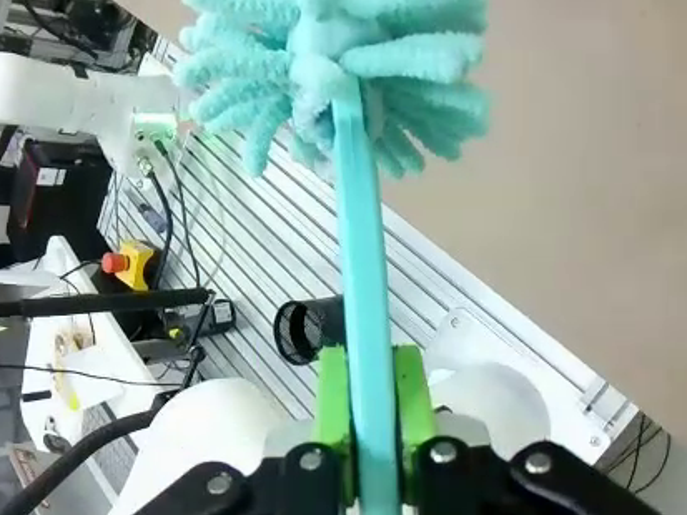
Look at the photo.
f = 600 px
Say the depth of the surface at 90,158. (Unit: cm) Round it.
237 cm
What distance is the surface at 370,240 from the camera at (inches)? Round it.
5 in
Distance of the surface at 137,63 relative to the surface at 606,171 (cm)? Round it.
251 cm
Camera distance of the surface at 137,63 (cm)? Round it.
252 cm
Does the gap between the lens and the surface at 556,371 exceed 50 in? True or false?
false
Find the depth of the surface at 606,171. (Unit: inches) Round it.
17 in
